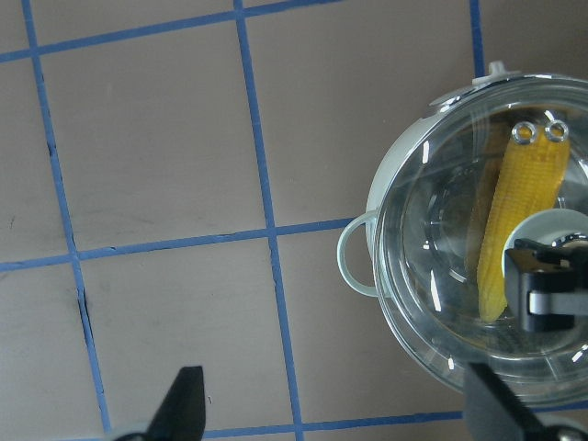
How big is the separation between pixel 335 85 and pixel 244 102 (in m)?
0.100

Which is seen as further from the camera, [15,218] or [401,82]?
[15,218]

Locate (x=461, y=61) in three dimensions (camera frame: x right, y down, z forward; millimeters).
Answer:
(170, -164, 440)

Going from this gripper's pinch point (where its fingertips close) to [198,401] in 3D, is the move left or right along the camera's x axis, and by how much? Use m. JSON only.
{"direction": "left", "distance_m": 0.044}

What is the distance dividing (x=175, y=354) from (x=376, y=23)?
0.435 metres

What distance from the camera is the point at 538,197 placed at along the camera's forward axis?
358mm

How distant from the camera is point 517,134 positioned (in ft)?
1.190

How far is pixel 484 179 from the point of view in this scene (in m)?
0.414

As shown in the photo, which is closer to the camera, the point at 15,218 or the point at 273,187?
the point at 273,187

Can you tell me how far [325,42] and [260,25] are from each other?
0.237ft

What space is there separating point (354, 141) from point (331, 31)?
0.117m

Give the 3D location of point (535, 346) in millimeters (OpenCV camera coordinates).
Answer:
(200, 107, 358)

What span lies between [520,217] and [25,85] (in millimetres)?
538

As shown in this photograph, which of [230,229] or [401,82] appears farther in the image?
[230,229]

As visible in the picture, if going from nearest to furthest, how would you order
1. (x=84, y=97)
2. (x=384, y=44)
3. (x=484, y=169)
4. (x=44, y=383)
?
(x=484, y=169) < (x=384, y=44) < (x=84, y=97) < (x=44, y=383)

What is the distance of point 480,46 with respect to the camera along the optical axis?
43.7 cm

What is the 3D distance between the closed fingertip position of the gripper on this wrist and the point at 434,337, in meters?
0.208

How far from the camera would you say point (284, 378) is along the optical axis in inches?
19.60

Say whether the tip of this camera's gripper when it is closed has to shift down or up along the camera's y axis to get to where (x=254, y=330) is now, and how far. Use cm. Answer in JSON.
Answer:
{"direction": "down", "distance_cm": 7.0}

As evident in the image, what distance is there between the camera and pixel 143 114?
0.476m

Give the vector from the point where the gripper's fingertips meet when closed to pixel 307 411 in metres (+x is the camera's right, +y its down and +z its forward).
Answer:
(-0.001, 0.167, 0.340)

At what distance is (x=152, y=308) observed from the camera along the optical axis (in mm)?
502

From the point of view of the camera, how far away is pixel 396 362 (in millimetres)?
484

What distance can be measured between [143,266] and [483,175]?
383mm

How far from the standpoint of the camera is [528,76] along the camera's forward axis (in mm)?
318

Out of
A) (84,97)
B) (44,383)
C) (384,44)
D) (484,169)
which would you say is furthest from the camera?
(44,383)

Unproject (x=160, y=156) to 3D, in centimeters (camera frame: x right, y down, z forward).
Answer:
(-15.5, -7.1, 48.0)
